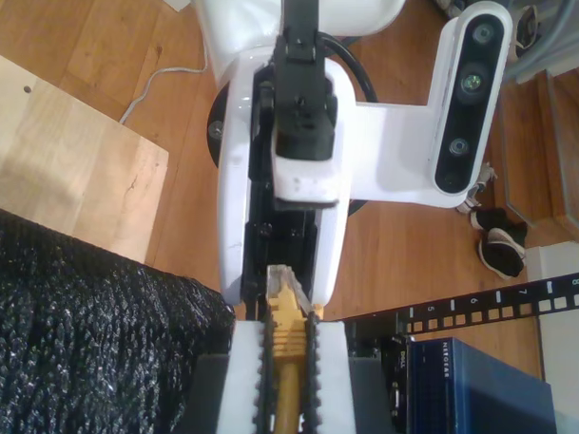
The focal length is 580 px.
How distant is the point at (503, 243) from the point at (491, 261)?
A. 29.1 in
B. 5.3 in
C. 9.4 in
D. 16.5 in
B.
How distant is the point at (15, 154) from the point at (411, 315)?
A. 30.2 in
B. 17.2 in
B.
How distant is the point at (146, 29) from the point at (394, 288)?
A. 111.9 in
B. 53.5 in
B.
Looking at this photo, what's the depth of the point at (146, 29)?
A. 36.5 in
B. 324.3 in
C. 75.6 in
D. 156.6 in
C.
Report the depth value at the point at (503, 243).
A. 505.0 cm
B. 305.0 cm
B.
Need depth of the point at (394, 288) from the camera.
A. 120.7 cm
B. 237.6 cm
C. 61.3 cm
B.
